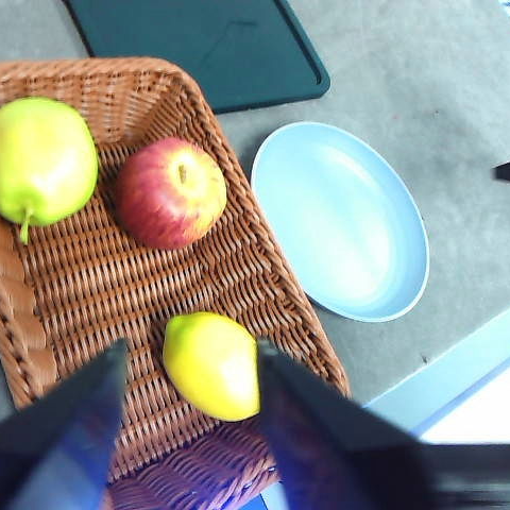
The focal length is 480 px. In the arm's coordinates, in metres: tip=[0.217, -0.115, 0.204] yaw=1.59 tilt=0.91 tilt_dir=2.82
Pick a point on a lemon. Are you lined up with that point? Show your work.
Lemon: pixel (210, 364)
Going straight down, the gripper lands at: (65, 440)
Gap right in the picture: about 0.069 m
Gap up in the picture: about 0.038 m
Picture right, in the arm's axes = (cos(yaw), sin(yaw)) = (cos(1.59), sin(1.59)) = (-0.019, 1.000)
Picture up, in the arm's axes = (-sin(yaw), cos(yaw)) = (-1.000, -0.019)
Move = gap right * picture right + gap up * picture up = 0.069 * (-0.019, 1.000) + 0.038 * (-1.000, -0.019) = (-0.039, 0.068) m
New position = tip + move = (0.217, -0.115) + (-0.039, 0.068) = (0.178, -0.047) m
Distance to move = sqrt((-0.039)^2 + 0.068^2) = 0.078 m
Lined up (within 0.02 m)? 0.078 >= 0.02, so no
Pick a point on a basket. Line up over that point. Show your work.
Basket: pixel (3, 287)
Going straight down, the gripper lands at: (65, 440)
Gap right in the picture: about -0.052 m
Gap up in the picture: about 0.067 m
Picture right, in the arm's axes = (cos(yaw), sin(yaw)) = (cos(1.59), sin(1.59)) = (-0.019, 1.000)
Picture up, in the arm's axes = (-sin(yaw), cos(yaw)) = (-1.000, -0.019)
Move = gap right * picture right + gap up * picture up = -0.052 * (-0.019, 1.000) + 0.067 * (-1.000, -0.019) = (-0.066, -0.053) m
New position = tip + move = (0.217, -0.115) + (-0.066, -0.053) = (0.151, -0.168) m
Distance to move = sqrt((-0.066)^2 + (-0.053)^2) = 0.085 m
Lined up to begin with (within 0.02 m)? 0.085 >= 0.02, so no
